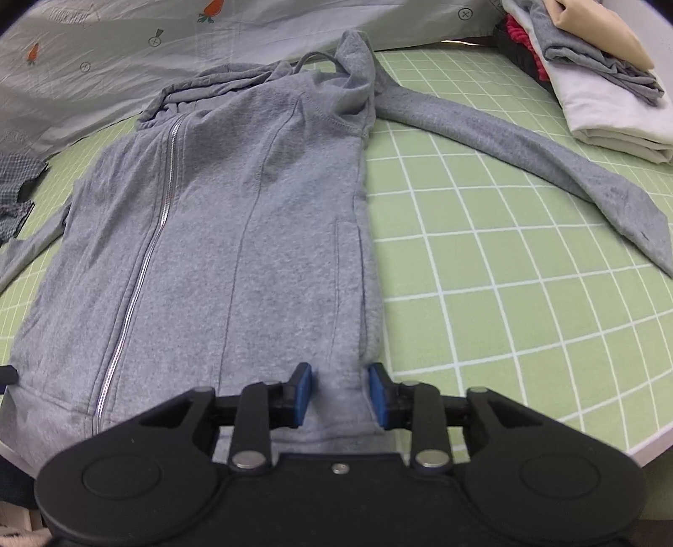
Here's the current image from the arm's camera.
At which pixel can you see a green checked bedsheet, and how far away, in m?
column 526, row 295, 0.190 metres
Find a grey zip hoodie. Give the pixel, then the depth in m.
column 236, row 236, 0.225 metres
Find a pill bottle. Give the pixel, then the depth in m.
not visible
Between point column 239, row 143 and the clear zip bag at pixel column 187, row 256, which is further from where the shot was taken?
not in the image
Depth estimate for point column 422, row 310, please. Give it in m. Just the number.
0.194
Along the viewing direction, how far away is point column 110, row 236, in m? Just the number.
0.240
